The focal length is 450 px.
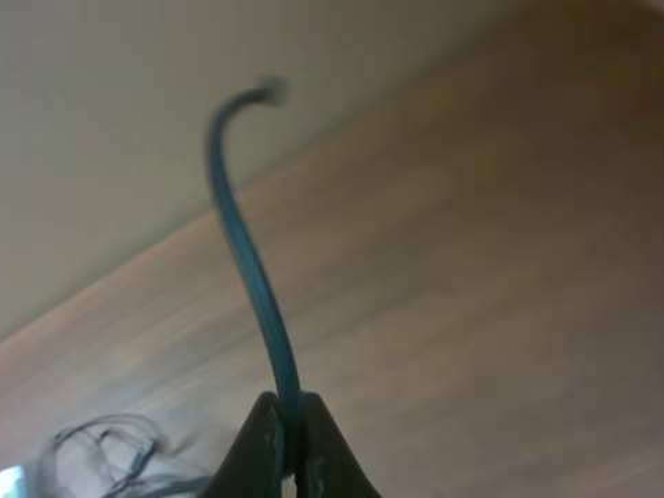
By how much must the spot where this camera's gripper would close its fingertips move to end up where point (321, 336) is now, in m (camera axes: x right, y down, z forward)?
(-0.005, 0.068, 0.432)

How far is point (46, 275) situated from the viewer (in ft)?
2.158

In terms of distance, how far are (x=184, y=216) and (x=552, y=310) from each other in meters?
0.511

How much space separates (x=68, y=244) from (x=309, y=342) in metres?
0.394

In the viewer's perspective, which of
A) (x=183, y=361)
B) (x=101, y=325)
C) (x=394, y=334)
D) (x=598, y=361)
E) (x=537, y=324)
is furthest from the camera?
(x=101, y=325)

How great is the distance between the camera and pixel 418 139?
61.2 centimetres

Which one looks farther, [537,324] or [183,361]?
[183,361]

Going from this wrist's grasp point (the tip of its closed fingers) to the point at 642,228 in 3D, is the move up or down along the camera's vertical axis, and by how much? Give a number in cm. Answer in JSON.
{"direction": "up", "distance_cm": 5.5}

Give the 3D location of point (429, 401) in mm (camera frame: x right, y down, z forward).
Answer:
(96, 152, 456)

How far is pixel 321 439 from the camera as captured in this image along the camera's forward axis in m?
0.070

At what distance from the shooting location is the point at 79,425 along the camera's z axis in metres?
0.579

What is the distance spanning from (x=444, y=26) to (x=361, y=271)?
0.356 m

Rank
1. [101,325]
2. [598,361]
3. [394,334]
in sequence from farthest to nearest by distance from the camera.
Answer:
[101,325]
[394,334]
[598,361]

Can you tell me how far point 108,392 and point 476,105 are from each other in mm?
627

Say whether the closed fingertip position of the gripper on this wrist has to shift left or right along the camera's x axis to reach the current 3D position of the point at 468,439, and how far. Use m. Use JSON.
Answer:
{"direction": "right", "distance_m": 0.135}

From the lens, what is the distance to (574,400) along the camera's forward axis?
0.419 metres

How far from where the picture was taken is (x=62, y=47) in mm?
440

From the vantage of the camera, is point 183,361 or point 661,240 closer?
point 661,240

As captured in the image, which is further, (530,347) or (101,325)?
(101,325)

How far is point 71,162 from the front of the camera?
0.538 metres

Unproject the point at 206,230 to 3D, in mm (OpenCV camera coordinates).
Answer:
(-191, -28, 665)

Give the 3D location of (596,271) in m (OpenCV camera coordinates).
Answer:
(0.259, 0.022, 0.463)

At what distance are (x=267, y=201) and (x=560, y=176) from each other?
1.221 ft

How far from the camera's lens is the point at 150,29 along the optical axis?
464 millimetres

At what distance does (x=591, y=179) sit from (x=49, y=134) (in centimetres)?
61.8

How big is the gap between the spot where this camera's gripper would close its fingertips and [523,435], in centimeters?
39.4

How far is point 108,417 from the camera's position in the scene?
0.570 metres
